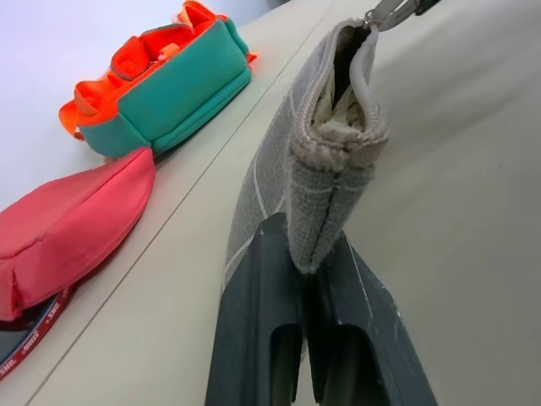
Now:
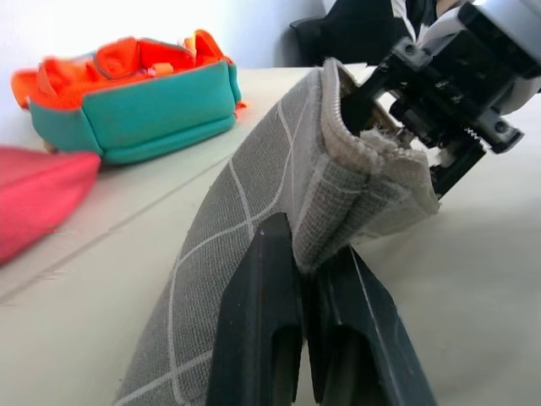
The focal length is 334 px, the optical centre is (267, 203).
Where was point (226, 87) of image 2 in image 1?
[230, 44]
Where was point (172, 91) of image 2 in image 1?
[185, 67]
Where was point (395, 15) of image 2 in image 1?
out of view
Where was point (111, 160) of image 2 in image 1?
[159, 148]
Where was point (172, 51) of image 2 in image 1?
[171, 31]
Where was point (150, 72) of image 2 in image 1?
[160, 58]
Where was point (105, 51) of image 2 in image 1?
[117, 57]
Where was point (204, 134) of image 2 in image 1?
[228, 95]
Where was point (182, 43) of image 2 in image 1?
[176, 20]
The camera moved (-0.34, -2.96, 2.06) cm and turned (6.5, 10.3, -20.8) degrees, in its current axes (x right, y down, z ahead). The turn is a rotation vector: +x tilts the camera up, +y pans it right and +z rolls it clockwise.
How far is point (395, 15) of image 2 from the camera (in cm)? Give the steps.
Same point in image 1: out of view, so can't triangulate
Depth by eye ≈ 89.0 cm
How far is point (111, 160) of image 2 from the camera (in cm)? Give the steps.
Same point in image 1: (159, 148)
Lens distortion: small
Corrected for the turn = (159, 148) rotated by (-6.5, -10.3, 20.8) degrees = (114, 136)
Parallax in y = 136 - 160 = -24 px
Pixels from centre = 136 - 203 = -67 px
Depth = (focal length × move down - pixels from centre × move ahead) / parallax = (334 × (-2.96) - (-67) × 2.06) / (-24) = (-988.64 - (-138.02)) / (-24) = -850.62 / (-24) = 35.4 cm
